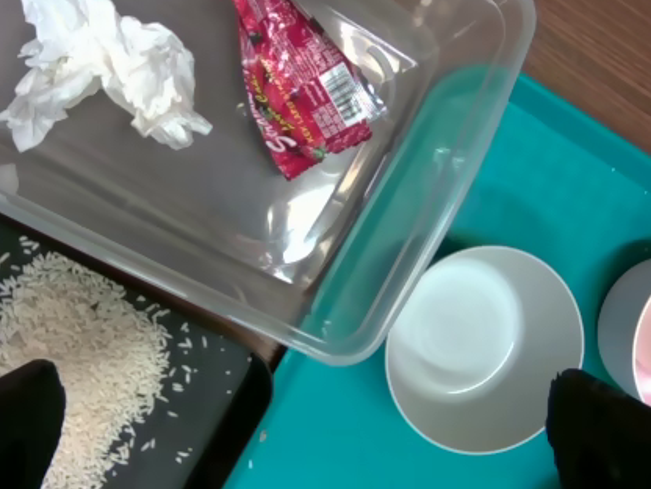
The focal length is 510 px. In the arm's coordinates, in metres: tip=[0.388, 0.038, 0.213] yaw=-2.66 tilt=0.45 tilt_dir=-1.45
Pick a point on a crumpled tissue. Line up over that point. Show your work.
Crumpled tissue: pixel (96, 60)
Spot straight below the gripper: (244, 251)
Gap right in the image ~ -0.074 m
Gap up in the image ~ 0.098 m
Image right, in the arm's axes = (cos(yaw), sin(yaw)) = (cos(-2.66), sin(-2.66)) = (-0.886, -0.463)
Image up, in the arm's axes = (-sin(yaw), cos(yaw)) = (0.463, -0.886)
Move = gap right * image right + gap up * image up = -0.074 * (-0.886, -0.463) + 0.098 * (0.463, -0.886) = (0.111, -0.053) m
Target = tip + move = (0.388, 0.038) + (0.111, -0.053) = (0.499, -0.015) m
Distance to move = sqrt(0.111**2 + (-0.053)**2) = 0.123 m
Lined up before the move (within 0.02 m)? 0.123 >= 0.02, so no
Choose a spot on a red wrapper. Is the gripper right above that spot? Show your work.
Red wrapper: pixel (293, 83)
Spot straight below the gripper: (244, 251)
Gap right in the image ~ 0.024 m
Gap up in the image ~ 0.096 m
Image right, in the arm's axes = (cos(yaw), sin(yaw)) = (cos(-2.66), sin(-2.66)) = (-0.886, -0.463)
Image up, in the arm's axes = (-sin(yaw), cos(yaw)) = (0.463, -0.886)
Move = gap right * image right + gap up * image up = 0.024 * (-0.886, -0.463) + 0.096 * (0.463, -0.886) = (0.023, -0.096) m
Target = tip + move = (0.388, 0.038) + (0.023, -0.096) = (0.411, -0.058) m
Distance to move = sqrt(0.023**2 + (-0.096)**2) = 0.099 m
Lined up (within 0.02 m)? 0.099 >= 0.02, so no
